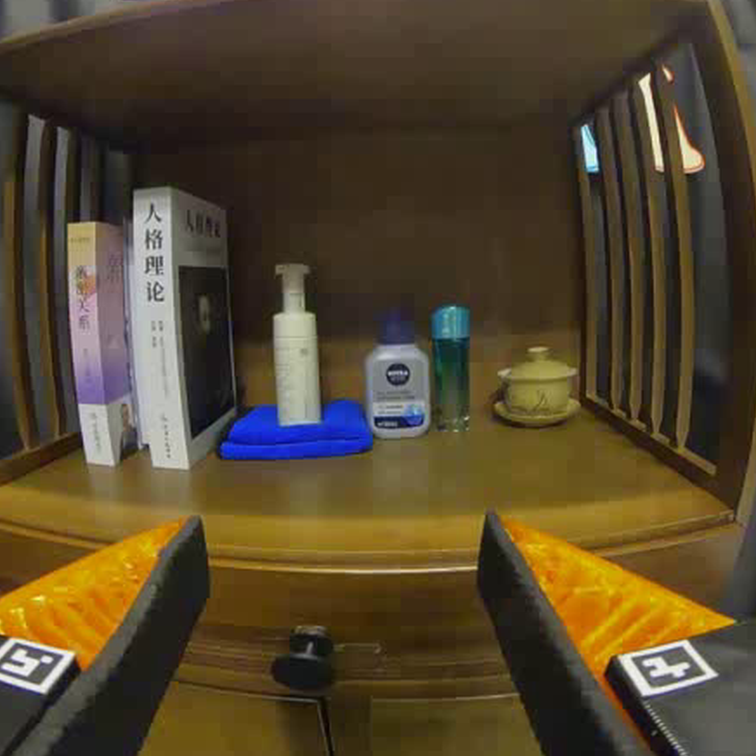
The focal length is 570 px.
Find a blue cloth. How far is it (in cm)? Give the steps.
Pixel: (264, 441)
Opposite edges: (226, 437), (366, 425)
Size in pixels = √((366 - 226)² + (437 - 425)²) = 141 px
Physical size ≈ 12.4 cm
Depth = focal length × physical size / size in pixels = 570 × 12.4 / 141 = 50.1 cm
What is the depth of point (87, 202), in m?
0.537
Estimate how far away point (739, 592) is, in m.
0.793
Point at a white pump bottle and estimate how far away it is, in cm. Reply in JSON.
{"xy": [295, 325], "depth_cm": 54.1}
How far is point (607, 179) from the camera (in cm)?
51.6
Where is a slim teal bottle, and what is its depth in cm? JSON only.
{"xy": [449, 325], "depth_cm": 53.2}
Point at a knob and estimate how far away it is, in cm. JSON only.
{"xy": [302, 666], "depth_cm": 25.6}
